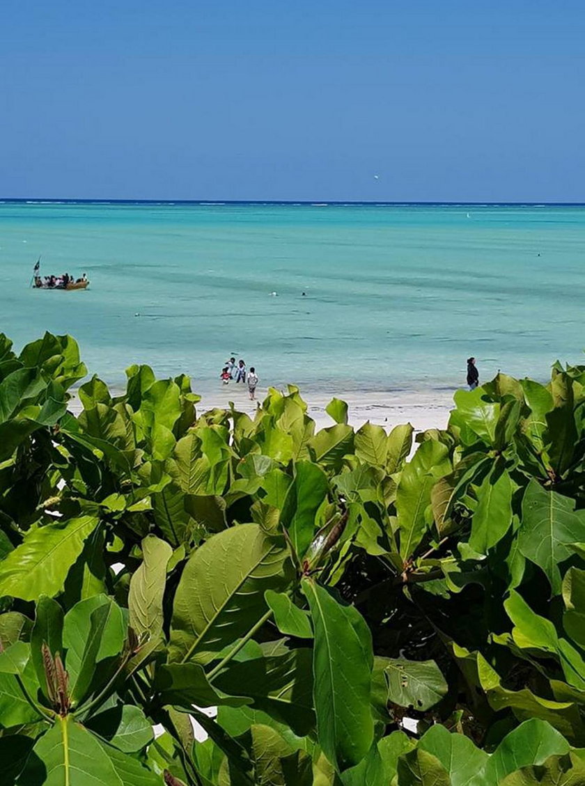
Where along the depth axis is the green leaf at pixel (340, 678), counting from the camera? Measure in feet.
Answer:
The green leaf at pixel (340, 678) sits about 6.1 ft away.
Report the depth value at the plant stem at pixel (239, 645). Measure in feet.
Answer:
Maybe 6.1 ft.
